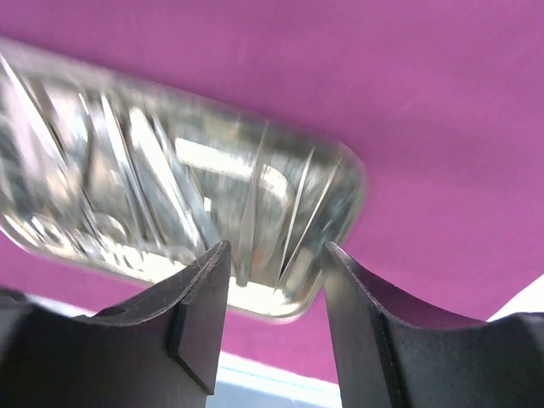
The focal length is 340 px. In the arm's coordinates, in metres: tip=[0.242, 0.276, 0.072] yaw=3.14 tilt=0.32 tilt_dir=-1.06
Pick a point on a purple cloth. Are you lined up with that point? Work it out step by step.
Purple cloth: pixel (429, 87)
Where the gripper would land: (293, 181)
Error right in the picture: about 0.065 m
Error up in the picture: about 0.057 m
Picture right, in the arm's axes = (cos(yaw), sin(yaw)) = (cos(3.14), sin(3.14)) = (-1.000, 0.002)
Picture up, in the arm's axes = (-sin(yaw), cos(yaw)) = (-0.002, -1.000)
Move = error right * picture right + error up * picture up = 0.065 * (-1.000, 0.002) + 0.057 * (-0.002, -1.000) = (-0.065, -0.057) m
New position = tip + move = (0.242, 0.276) + (-0.065, -0.057) = (0.177, 0.219) m
Length of the move = sqrt((-0.065)^2 + (-0.057)^2) = 0.086 m
Lined up (within 0.02 m)? 0.086 >= 0.02, so no
